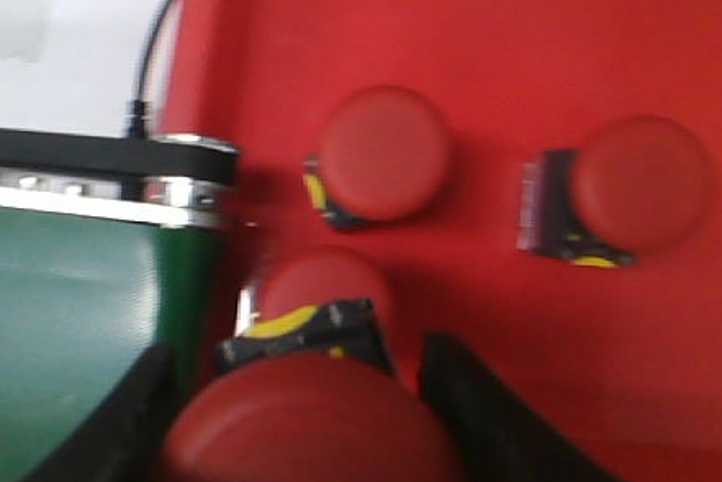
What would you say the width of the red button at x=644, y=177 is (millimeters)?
Around 38 mm, I'd say.
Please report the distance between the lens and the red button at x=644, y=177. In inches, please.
8.7 in.
